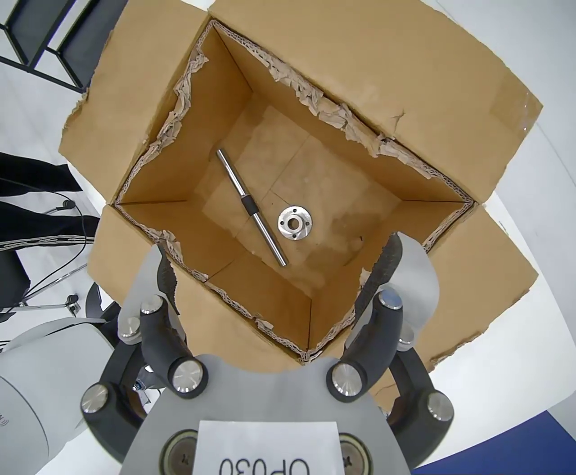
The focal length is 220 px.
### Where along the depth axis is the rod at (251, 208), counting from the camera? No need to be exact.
37 cm.

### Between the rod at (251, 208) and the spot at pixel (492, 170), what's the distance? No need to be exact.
31 cm.

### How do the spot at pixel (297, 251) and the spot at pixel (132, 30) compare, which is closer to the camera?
The spot at pixel (132, 30).

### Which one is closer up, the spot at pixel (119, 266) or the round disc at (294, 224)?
The spot at pixel (119, 266).

